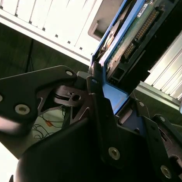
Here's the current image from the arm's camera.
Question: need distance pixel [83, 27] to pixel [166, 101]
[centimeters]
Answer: 39.6 cm.

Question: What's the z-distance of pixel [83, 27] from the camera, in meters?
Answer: 0.442 m.

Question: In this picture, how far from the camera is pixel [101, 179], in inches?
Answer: 2.4 in.

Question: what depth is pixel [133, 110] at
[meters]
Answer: 0.124 m.

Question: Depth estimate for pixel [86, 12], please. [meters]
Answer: 0.420 m.

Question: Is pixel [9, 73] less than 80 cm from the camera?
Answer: No.

